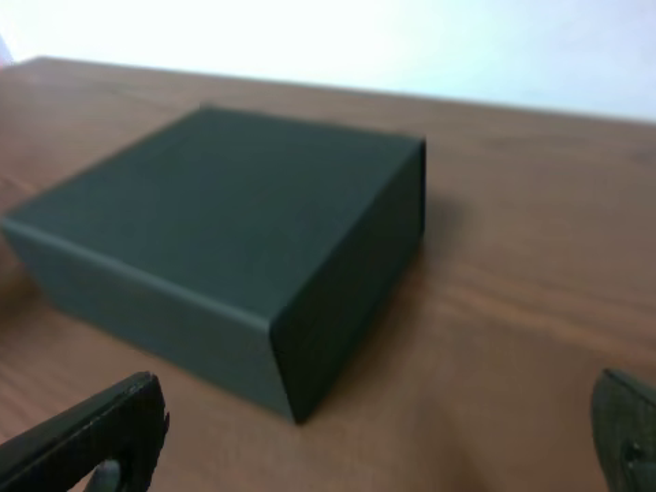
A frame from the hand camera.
<question>Width across the box, please. Report lengths in centimeters.</question>
<answer>21.0 centimeters.</answer>
<question>Tell me the distance from the viewpoint to the box. Report lengths in centimeters.</question>
<answer>22.4 centimeters.</answer>
